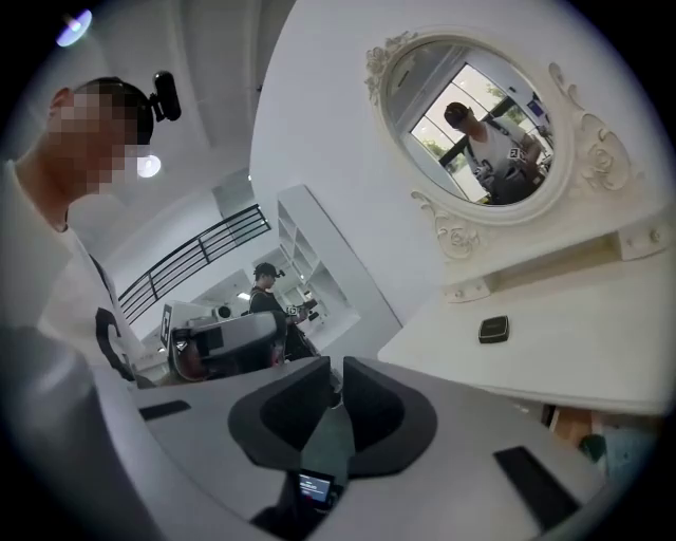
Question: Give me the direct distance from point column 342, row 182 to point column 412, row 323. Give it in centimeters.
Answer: about 82 centimeters

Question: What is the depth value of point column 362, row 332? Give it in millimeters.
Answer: about 1064 millimeters

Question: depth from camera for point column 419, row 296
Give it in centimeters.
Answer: about 84 centimeters

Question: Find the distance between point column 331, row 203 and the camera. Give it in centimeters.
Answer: about 106 centimeters

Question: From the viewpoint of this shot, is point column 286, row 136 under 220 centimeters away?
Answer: yes

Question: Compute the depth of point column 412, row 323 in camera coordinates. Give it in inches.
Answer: about 23 inches

